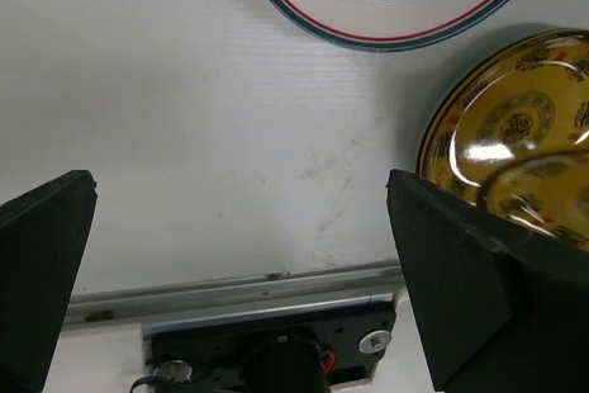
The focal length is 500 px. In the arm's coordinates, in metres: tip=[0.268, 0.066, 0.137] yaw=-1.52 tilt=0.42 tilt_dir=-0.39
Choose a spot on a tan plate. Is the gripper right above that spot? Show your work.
Tan plate: at (555, 90)
Going straight down, the gripper lands at: (199, 43)
Error right in the picture ≈ 0.220 m
Error up in the picture ≈ -0.045 m
Picture right, in the arm's axes = (cos(yaw), sin(yaw)) = (cos(-1.52), sin(-1.52)) = (0.051, -0.999)
Picture up, in the arm's axes = (-sin(yaw), cos(yaw)) = (0.999, 0.051)
Move = error right * picture right + error up * picture up = 0.220 * (0.051, -0.999) + (-0.045) * (0.999, 0.051) = (-0.034, -0.222) m
Goal = tip + move = (0.268, 0.066) + (-0.034, -0.222) = (0.234, -0.156) m
Distance to move = sqrt((-0.034)^2 + (-0.222)^2) = 0.225 m
Lined up (within 0.02 m)? 0.225 >= 0.02, so no
